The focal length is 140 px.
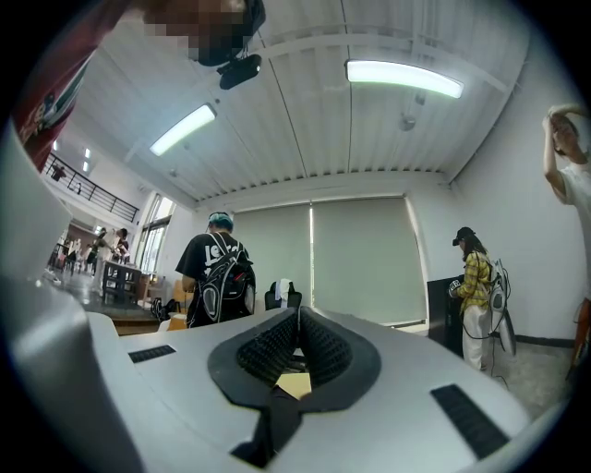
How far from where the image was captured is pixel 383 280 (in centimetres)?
210.9

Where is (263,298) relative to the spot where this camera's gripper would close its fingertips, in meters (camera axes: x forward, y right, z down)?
(2.353, -0.629, 1.084)

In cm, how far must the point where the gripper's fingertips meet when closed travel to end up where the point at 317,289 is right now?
239.5

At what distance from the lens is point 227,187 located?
2.918 m

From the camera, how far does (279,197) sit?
282.2 centimetres

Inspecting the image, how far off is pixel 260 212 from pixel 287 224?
0.726m

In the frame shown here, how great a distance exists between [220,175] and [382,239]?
3.388 meters

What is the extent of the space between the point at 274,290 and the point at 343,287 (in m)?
1.138

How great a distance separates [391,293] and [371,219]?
1.370 metres

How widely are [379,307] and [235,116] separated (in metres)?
3.587

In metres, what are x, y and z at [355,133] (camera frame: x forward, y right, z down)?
(1.679, 0.838, -1.530)

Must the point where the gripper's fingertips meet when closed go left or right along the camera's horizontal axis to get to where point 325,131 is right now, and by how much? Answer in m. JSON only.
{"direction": "right", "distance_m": 0.408}

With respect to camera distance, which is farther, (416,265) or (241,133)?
(416,265)

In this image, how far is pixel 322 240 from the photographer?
255.3cm

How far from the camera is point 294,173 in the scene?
2550 millimetres

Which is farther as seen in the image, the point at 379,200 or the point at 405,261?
the point at 379,200

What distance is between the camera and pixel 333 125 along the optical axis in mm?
1596

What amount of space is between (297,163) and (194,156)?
1.900 meters

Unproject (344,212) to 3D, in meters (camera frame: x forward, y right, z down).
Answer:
(2.613, 0.918, -0.508)

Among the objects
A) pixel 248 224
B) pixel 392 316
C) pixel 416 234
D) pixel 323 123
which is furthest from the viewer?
pixel 248 224

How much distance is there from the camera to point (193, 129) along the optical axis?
1.200 m

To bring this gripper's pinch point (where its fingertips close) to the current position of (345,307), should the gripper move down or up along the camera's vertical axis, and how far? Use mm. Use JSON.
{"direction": "down", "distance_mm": 1102}

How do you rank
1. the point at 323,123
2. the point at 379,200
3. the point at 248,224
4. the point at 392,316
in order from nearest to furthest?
the point at 323,123 → the point at 392,316 → the point at 379,200 → the point at 248,224

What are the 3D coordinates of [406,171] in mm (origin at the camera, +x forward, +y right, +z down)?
(2220, 2179, -1336)

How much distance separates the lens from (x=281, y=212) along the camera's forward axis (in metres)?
2.927

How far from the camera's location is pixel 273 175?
2.624 metres

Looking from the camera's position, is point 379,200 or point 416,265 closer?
point 416,265
